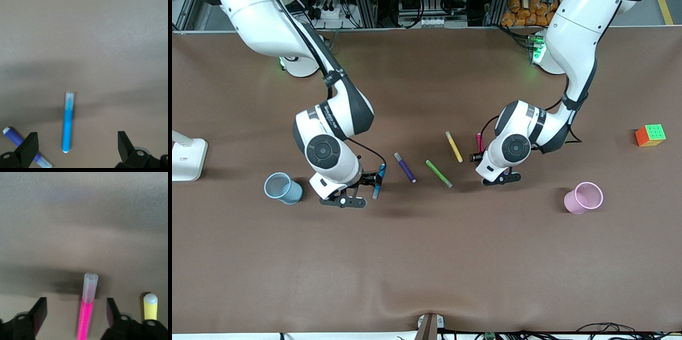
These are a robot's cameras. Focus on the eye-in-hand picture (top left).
The side-to-side move that centers the gripper on the marker near (x=68, y=125) is 1.0 inches to the left.
The marker near (x=68, y=125) is at a depth of 10.8 inches.
